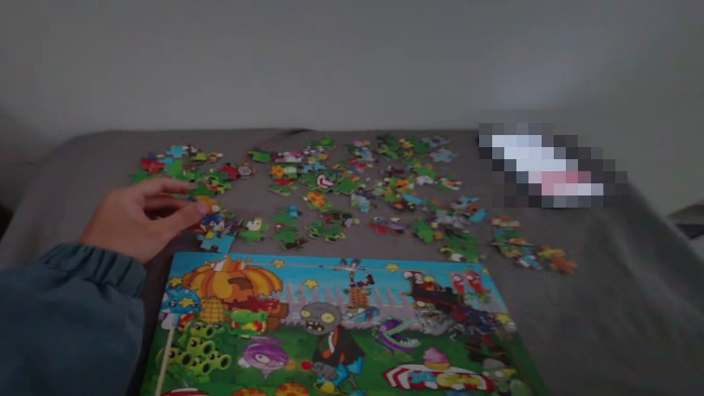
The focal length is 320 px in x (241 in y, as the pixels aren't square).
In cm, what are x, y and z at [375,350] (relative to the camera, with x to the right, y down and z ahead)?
(2.3, 16.0, 24.8)

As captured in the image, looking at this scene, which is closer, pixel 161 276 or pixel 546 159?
pixel 161 276

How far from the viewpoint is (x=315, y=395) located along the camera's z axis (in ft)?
0.663

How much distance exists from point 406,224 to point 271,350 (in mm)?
230

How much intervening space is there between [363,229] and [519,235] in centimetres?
16.4

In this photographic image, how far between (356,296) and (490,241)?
173mm

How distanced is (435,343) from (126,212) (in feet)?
0.934

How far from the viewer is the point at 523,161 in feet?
1.704

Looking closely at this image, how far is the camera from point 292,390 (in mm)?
200

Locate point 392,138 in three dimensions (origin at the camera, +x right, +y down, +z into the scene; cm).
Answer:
(4.6, -10.1, 51.0)

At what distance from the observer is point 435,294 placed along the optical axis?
0.315 meters

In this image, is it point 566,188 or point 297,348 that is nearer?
point 297,348

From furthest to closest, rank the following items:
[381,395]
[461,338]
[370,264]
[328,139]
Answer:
1. [328,139]
2. [370,264]
3. [461,338]
4. [381,395]

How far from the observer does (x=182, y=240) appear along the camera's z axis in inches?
11.10

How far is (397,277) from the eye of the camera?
1.048ft

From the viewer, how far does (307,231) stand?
338 mm

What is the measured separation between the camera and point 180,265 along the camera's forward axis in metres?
0.262

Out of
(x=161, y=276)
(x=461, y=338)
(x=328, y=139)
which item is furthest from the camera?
(x=328, y=139)

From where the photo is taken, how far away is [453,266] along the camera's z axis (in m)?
0.349

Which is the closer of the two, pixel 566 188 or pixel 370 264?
pixel 370 264

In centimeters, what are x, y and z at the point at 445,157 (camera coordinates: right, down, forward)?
(11.0, -6.3, 50.3)

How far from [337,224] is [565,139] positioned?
1.040 ft

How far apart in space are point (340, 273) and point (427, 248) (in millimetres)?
102
